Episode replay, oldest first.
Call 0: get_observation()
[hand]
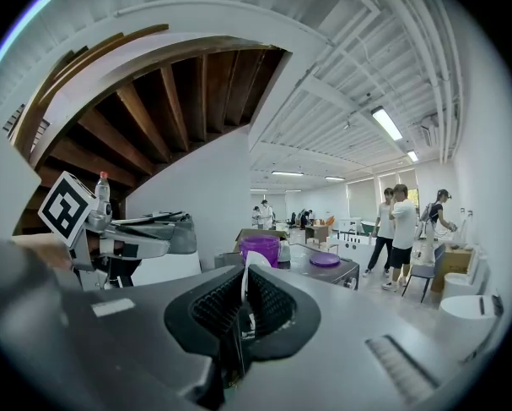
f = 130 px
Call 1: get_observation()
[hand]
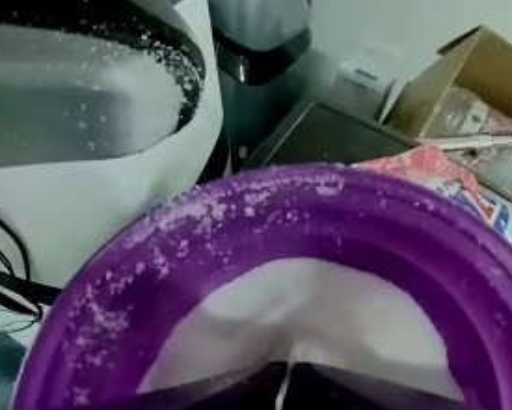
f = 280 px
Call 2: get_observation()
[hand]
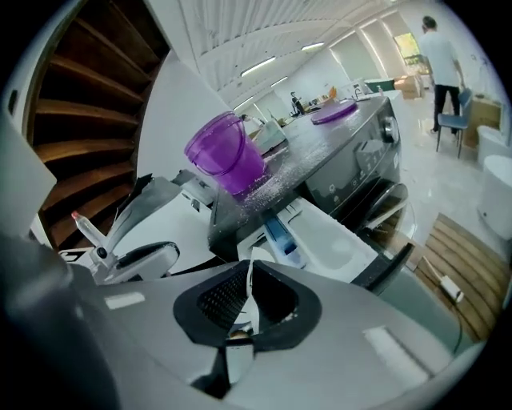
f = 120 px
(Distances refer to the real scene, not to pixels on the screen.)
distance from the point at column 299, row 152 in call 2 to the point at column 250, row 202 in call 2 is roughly 0.15 m
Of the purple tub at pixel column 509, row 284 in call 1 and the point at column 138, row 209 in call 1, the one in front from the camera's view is the purple tub at pixel column 509, row 284 in call 1.
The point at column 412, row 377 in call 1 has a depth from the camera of 0.11 m.
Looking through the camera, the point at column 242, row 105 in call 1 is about 0.87 m away.
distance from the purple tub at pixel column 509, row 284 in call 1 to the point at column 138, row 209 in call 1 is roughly 0.40 m
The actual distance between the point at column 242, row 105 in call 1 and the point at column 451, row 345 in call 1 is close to 0.86 m.
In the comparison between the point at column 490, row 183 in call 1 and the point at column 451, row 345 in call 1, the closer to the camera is the point at column 451, row 345 in call 1.
